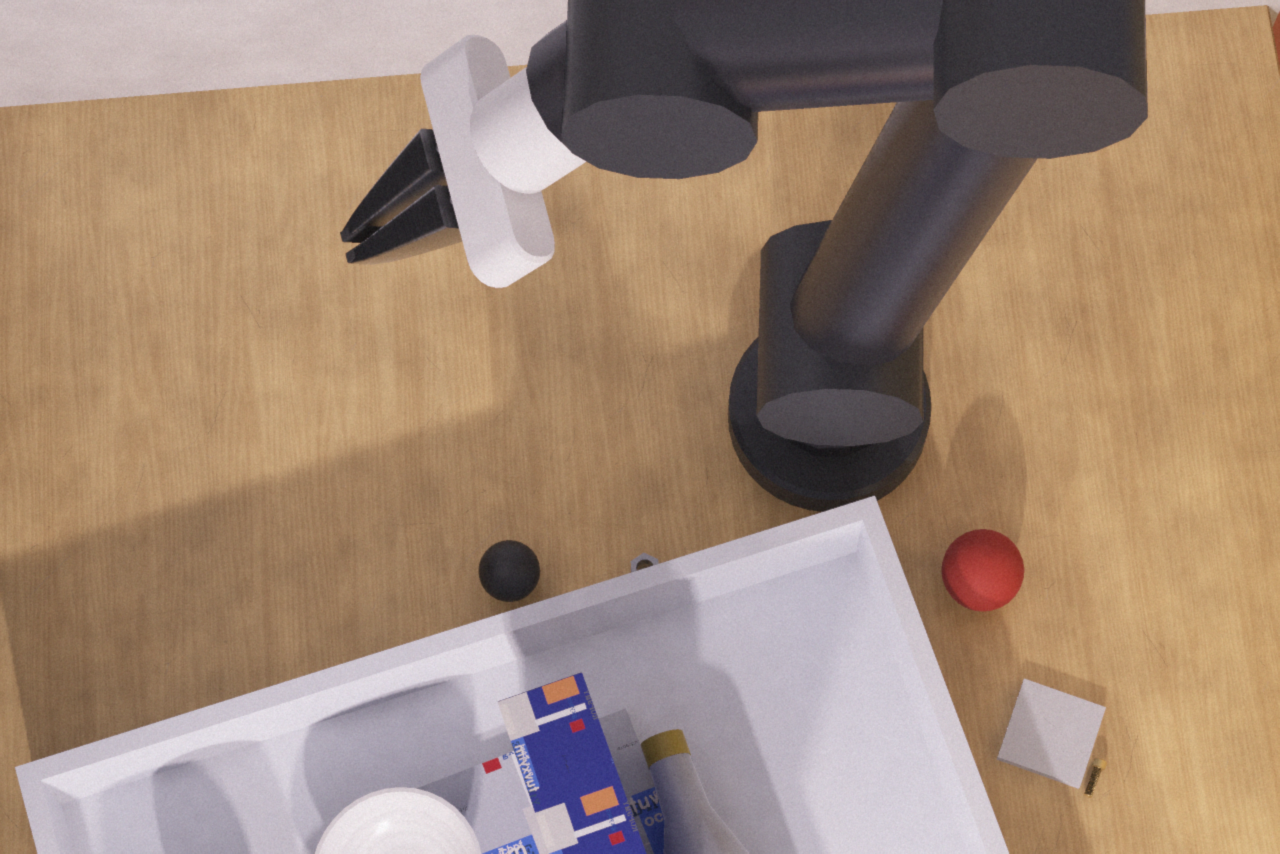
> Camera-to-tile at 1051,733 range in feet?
~6.6 ft
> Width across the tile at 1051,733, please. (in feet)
~0.2 ft
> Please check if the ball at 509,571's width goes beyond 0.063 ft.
yes
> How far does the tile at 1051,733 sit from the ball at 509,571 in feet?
~1.3 ft
